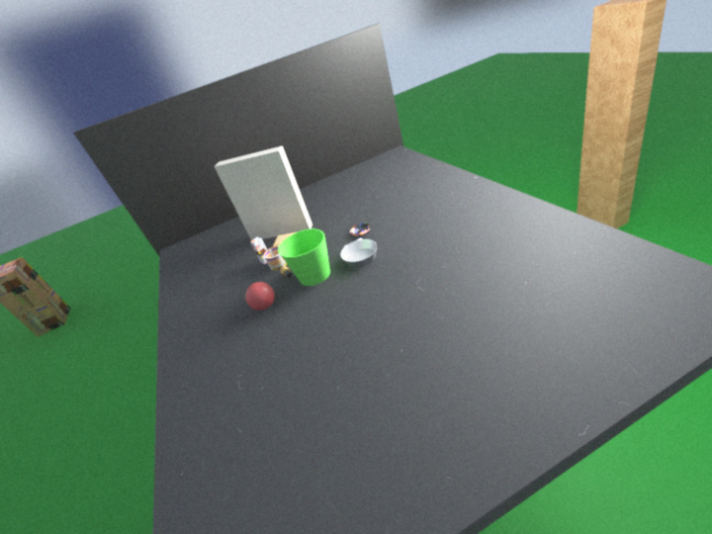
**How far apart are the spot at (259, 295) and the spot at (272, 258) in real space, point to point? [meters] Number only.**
0.14

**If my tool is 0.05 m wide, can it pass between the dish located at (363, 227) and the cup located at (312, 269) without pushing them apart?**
Yes.

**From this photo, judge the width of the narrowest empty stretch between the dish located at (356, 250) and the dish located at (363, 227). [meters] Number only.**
0.04

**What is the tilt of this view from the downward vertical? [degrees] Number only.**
55

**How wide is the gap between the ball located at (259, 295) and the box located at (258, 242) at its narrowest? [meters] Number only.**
0.14

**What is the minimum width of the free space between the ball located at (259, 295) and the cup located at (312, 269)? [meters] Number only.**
0.05

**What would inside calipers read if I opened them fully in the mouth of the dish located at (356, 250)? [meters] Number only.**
0.08

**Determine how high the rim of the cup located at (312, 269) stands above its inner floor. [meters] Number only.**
0.09

